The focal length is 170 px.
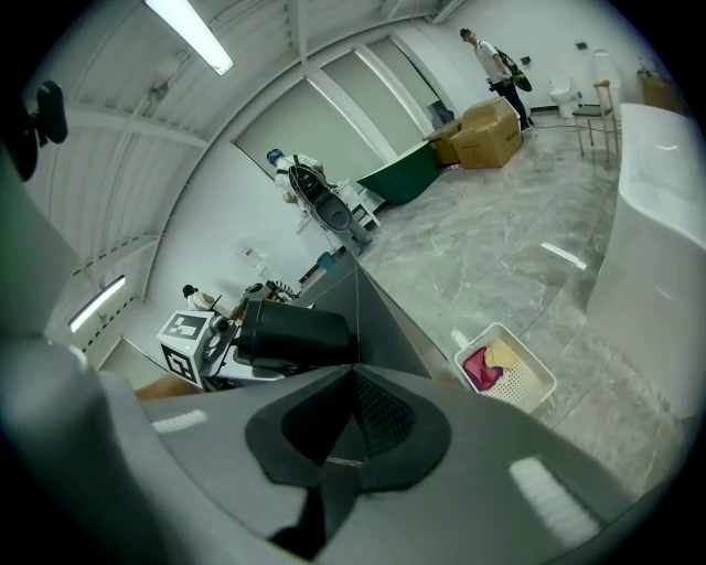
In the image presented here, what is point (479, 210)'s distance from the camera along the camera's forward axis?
3.851ft

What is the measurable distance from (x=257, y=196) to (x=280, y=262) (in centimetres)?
116.6

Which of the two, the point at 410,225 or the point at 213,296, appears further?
the point at 213,296

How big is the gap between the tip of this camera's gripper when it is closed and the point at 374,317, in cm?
11.9

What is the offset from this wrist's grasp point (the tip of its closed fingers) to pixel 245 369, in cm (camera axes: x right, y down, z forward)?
(-12.1, 5.2, 6.1)

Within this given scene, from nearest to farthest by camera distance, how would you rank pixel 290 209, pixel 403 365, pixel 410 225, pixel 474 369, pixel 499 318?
1. pixel 403 365
2. pixel 474 369
3. pixel 499 318
4. pixel 410 225
5. pixel 290 209

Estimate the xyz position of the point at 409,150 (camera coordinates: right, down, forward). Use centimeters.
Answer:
(86.8, -198.2, 206.8)

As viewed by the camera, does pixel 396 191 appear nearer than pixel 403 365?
No

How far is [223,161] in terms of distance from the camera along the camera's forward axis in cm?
188.7

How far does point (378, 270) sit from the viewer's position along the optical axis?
167.5cm

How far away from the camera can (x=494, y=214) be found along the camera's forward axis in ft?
3.39

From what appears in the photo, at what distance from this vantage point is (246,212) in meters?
2.34

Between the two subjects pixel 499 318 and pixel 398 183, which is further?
pixel 398 183

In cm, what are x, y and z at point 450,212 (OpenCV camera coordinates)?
(96.2, -67.9, 142.9)

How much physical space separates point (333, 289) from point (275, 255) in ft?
9.13

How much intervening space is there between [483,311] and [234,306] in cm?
385.2

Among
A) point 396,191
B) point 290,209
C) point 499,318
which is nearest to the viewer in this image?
point 499,318

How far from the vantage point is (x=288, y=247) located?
276.0 centimetres

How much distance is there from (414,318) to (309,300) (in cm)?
84.8

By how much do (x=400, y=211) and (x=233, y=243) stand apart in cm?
276.4

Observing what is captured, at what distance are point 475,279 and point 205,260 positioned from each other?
380.4 centimetres

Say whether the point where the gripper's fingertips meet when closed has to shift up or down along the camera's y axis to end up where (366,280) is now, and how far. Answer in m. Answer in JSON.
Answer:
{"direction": "up", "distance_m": 0.054}

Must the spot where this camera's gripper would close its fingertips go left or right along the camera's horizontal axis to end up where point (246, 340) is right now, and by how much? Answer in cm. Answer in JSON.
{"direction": "left", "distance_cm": 10.3}

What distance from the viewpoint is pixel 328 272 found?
43.9 centimetres

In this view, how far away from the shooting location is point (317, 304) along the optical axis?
0.36 meters

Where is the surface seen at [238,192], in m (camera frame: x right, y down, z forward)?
(-1.814, -1.426, 2.179)

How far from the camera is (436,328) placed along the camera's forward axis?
90.0 cm
